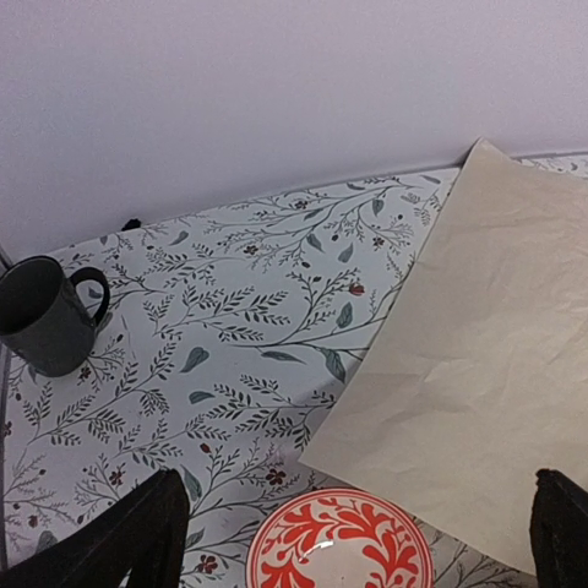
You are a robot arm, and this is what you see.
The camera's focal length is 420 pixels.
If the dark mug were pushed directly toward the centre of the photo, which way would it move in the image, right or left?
Right.
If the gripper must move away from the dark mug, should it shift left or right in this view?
Right.
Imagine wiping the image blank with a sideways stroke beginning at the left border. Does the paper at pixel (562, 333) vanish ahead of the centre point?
No.
